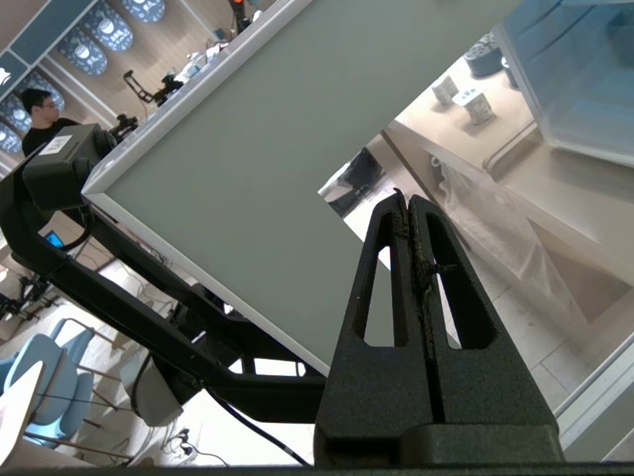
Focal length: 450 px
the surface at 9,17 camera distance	12.3 feet
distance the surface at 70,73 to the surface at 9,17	1.7 feet
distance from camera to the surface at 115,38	13.2 feet
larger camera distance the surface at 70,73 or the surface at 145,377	the surface at 70,73
